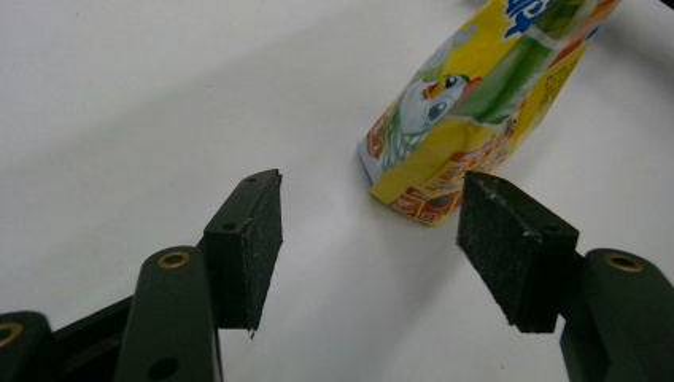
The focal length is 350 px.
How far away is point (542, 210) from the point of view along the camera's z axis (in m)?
0.080

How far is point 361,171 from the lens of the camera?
21.2 cm

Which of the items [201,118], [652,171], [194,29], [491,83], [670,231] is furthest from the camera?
[652,171]

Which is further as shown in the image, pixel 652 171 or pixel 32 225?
pixel 652 171

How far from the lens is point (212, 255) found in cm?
7.4

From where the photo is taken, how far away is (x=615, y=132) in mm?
295

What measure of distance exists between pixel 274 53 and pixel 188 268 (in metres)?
0.201

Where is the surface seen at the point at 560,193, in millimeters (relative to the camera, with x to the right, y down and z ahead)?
(162, 2, 249)

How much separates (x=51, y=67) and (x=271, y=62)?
0.401 feet

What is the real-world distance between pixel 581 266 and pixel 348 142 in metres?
0.162

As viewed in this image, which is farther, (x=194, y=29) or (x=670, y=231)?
(x=670, y=231)

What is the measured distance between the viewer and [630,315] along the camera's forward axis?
5.5 centimetres

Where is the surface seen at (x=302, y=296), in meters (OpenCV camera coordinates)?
(-0.017, 0.052, 0.170)

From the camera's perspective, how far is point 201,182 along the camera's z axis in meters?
0.183

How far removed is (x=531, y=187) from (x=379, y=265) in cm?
13.5

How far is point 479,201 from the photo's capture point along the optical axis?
9.5 centimetres

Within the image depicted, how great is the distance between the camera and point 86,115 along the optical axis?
7.19 inches

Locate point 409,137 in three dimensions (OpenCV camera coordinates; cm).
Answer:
(3.1, -2.3, 14.9)

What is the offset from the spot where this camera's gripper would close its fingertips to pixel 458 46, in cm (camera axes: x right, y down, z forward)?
(4.1, -6.3, 3.3)

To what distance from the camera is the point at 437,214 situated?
0.187 meters

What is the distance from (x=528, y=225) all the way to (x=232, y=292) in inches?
2.60

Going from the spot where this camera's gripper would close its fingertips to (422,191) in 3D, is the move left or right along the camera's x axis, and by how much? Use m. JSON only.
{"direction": "right", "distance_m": 0.029}

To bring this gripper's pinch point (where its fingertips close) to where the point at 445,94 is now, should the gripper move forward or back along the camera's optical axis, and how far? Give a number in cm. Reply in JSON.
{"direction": "forward", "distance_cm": 2.8}

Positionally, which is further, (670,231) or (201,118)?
(670,231)

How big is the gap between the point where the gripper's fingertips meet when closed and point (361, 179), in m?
0.099

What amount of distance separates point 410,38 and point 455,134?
0.201m

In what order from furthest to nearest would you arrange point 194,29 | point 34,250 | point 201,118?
point 194,29
point 201,118
point 34,250
